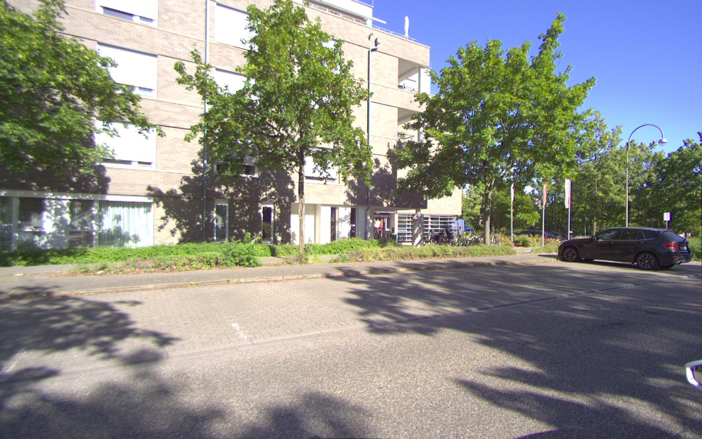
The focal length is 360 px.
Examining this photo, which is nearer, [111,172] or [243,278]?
[243,278]

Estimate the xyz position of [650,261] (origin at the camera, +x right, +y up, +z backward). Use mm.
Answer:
(10955, -1396, -13257)

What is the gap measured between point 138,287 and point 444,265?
29.8ft

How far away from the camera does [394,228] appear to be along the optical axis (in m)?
29.1

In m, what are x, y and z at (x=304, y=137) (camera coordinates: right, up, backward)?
(-1.65, 2.70, -11.98)

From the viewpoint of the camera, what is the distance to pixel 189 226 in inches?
622

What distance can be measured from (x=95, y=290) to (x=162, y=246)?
5452mm

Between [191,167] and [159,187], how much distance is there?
1508mm

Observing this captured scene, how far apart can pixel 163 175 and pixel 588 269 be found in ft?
54.5

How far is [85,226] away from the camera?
14053 mm

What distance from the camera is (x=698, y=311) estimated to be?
6514 millimetres

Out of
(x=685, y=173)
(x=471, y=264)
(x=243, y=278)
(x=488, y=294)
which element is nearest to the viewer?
(x=488, y=294)

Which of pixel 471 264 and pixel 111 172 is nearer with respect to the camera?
pixel 471 264

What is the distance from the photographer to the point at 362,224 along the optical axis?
2047 cm

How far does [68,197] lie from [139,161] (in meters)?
2.76

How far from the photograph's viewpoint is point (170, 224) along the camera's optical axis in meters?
15.4

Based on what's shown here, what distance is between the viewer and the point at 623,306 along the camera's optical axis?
6.91 metres

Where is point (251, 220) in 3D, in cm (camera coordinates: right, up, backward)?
(-486, 7, -1712)

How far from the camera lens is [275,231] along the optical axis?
17.7m

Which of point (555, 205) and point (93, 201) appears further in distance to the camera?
point (555, 205)

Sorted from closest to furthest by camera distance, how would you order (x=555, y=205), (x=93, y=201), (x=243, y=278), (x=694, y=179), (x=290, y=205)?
(x=243, y=278)
(x=93, y=201)
(x=290, y=205)
(x=694, y=179)
(x=555, y=205)

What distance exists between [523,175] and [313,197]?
465 inches

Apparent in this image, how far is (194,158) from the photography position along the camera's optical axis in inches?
623
